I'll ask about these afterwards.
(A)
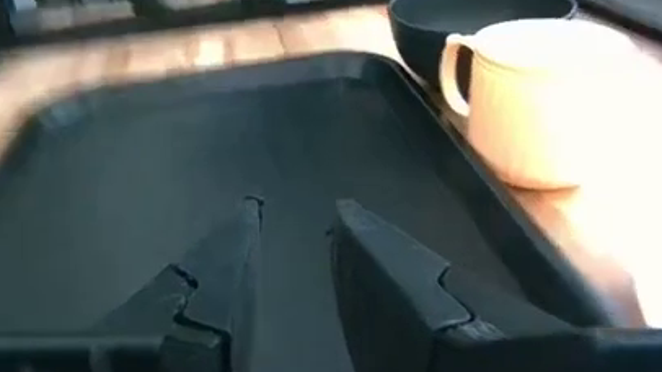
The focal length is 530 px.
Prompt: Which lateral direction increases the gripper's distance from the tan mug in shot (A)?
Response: Left.

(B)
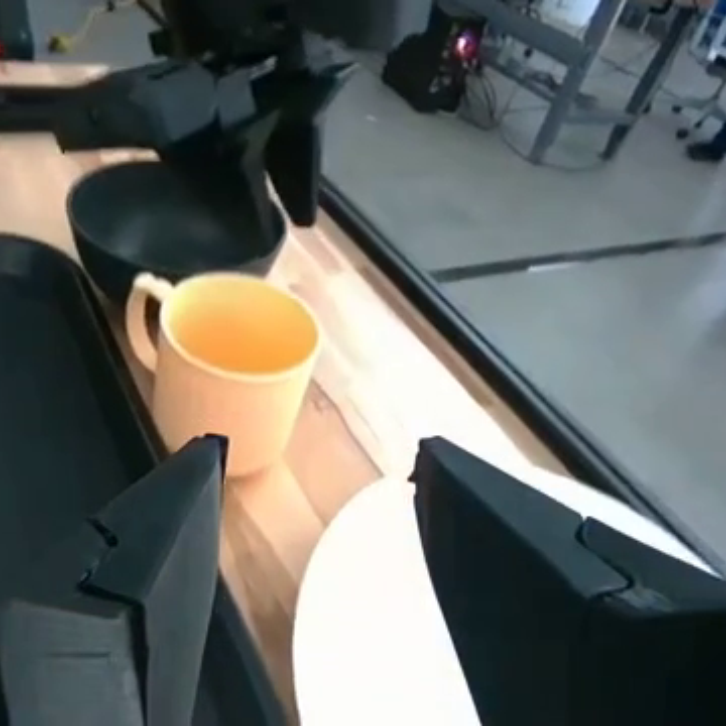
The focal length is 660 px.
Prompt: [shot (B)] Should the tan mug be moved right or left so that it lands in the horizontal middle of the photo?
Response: Right.

